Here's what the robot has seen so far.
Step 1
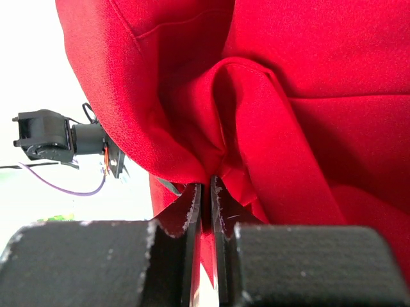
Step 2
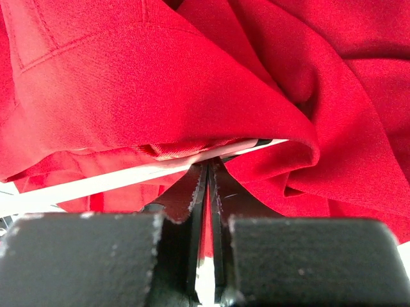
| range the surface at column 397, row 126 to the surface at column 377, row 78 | 32 millimeters. |
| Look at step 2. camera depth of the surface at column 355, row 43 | 136 millimeters. |
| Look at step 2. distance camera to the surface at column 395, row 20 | 127 millimeters. |
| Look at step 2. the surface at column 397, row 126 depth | 148 millimeters. |
